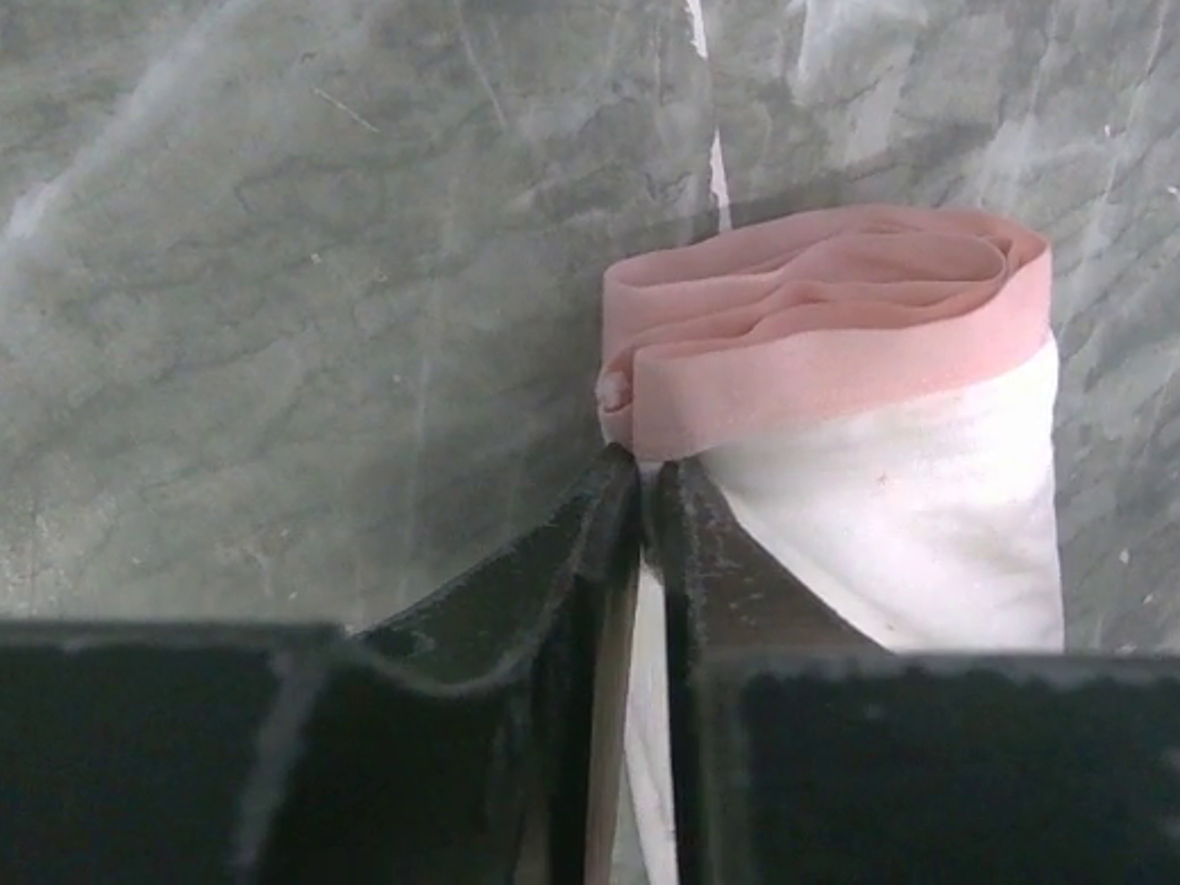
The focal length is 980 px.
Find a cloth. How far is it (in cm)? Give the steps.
Position in the image: (827, 341)
Endpoints: (604, 428), (1049, 428)
Apparent size = 1049 − 604 = 445 px
Actual size ≈ 6.8 cm
Distance from the camera = focal length × actual size / apparent size = 980 × 6.8 / 445 = 15.0 cm
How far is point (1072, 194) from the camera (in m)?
0.174
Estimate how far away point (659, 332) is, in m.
0.141
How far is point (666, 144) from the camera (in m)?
0.139
